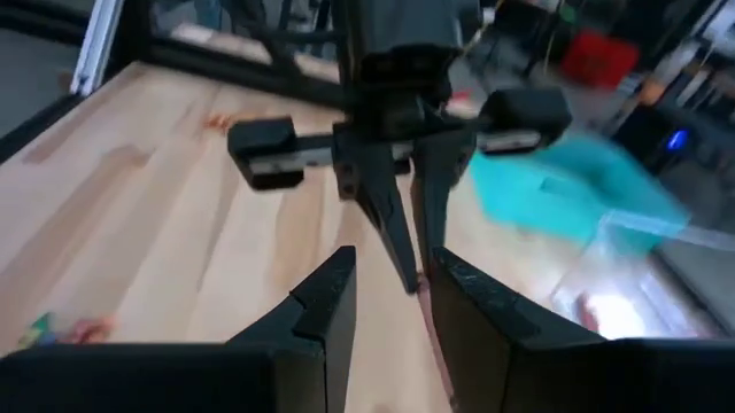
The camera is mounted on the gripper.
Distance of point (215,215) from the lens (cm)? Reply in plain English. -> Seen from the camera, point (215,215) lies at a depth of 33.6 centimeters.
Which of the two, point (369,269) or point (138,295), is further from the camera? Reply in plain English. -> Of point (369,269) and point (138,295), the one with the larger depth is point (369,269).
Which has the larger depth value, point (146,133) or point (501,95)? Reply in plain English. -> Looking at point (146,133) and point (501,95), the one further back is point (146,133).
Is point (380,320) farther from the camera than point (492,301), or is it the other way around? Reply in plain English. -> Of point (380,320) and point (492,301), the more distant from the viewpoint is point (380,320).
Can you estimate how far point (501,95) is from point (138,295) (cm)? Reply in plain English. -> From point (138,295) to point (501,95) it is 26.9 centimeters.
